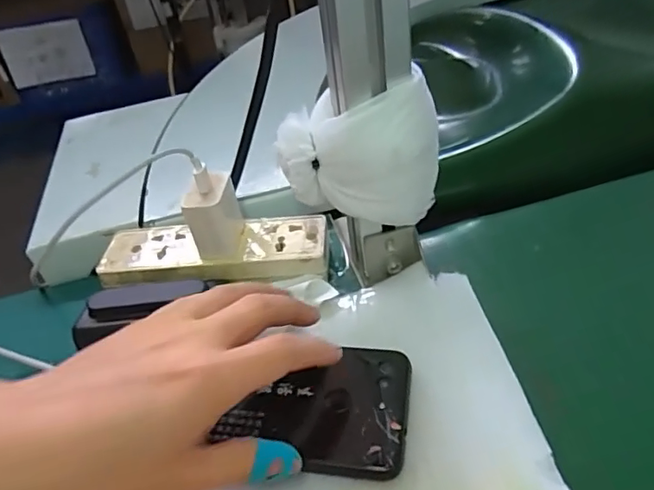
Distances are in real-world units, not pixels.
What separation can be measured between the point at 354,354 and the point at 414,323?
0.043 m

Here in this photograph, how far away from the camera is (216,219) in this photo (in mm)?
399

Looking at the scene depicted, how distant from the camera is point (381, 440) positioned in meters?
0.274

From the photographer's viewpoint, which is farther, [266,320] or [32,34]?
[32,34]

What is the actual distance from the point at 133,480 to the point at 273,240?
0.702 ft

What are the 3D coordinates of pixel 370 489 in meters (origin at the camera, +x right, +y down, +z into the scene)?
(0.022, 0.125, 0.272)

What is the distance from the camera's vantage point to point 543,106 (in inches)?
20.24

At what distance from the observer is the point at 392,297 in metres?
0.355

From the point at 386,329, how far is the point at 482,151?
0.251 m

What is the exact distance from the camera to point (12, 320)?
1.401 feet

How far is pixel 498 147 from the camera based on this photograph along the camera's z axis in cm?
50.6

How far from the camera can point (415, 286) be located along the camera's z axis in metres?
0.354

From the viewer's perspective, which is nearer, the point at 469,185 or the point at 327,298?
the point at 327,298

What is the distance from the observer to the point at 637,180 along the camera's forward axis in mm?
483

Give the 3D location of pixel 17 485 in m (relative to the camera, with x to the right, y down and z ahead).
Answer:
(-0.117, 0.091, 0.204)

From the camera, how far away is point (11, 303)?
429mm

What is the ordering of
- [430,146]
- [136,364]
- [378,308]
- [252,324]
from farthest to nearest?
[378,308] > [430,146] > [252,324] > [136,364]

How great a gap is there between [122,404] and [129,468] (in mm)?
25

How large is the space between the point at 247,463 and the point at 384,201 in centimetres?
16.5

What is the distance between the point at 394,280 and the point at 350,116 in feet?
0.402

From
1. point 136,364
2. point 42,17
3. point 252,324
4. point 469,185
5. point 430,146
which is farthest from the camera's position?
point 42,17

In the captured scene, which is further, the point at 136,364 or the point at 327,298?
the point at 327,298

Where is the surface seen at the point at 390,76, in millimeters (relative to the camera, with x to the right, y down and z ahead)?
(36, -97, 304)
